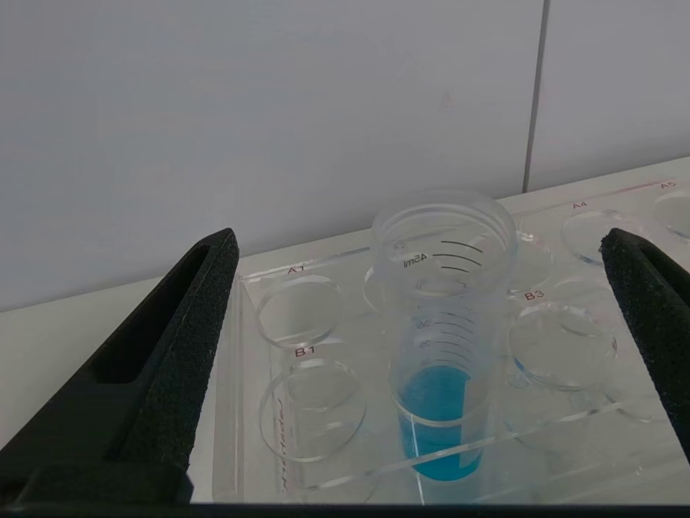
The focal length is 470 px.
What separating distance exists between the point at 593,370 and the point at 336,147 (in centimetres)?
16.6

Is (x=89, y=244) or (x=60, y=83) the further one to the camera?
(x=89, y=244)

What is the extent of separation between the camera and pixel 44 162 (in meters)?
0.23

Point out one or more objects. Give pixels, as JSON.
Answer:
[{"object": "blue tube", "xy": [440, 344]}]

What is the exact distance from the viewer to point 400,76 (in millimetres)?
231

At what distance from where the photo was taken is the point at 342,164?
25.9cm

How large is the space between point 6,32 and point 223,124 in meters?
0.09

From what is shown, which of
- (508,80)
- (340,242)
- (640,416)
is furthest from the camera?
(340,242)

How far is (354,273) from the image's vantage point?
0.678ft

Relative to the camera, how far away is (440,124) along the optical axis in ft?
0.83

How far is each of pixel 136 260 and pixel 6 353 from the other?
0.08 m

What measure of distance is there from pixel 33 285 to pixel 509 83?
293 mm

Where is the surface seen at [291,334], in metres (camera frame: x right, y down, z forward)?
(-0.022, 0.031, 0.194)

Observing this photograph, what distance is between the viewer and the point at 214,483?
204 mm

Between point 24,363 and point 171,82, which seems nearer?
point 171,82

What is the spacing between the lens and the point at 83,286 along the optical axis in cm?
28.7

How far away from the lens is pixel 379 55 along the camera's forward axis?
0.733ft

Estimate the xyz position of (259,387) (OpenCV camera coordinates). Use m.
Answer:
(-0.033, 0.050, 0.185)
